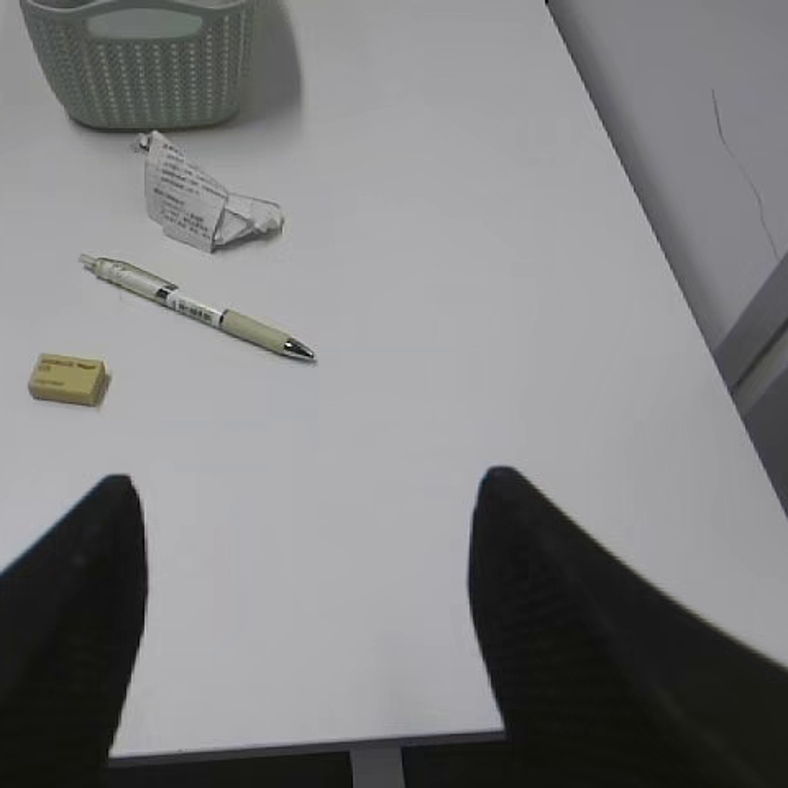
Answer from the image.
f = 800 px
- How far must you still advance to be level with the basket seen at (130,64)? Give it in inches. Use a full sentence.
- The basket seen at (130,64) lies ahead of the gripper tips, along the gripper axis, by 16.5 in.
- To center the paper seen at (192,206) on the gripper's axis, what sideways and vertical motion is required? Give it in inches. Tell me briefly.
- Move the gripper 2.5 in left and 1.4 in down.
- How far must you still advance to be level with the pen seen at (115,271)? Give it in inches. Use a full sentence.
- The pen seen at (115,271) lies ahead of the gripper tips, along the gripper axis, by 13.0 in.
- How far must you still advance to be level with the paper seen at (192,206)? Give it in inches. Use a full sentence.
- The paper seen at (192,206) lies ahead of the gripper tips, along the gripper axis, by 14.1 in.
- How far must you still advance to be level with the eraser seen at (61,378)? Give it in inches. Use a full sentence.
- The eraser seen at (61,378) lies ahead of the gripper tips, along the gripper axis, by 10.3 in.
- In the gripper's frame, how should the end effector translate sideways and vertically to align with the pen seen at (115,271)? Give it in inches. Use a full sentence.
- It's 4.1 in left and 2.6 in down in the gripper's frame.
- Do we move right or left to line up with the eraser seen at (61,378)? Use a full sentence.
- Relative to the gripper, the eraser seen at (61,378) is on the left.
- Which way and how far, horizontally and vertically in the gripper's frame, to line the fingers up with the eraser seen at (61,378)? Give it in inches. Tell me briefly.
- Go 4.7 in left and 3.8 in down.
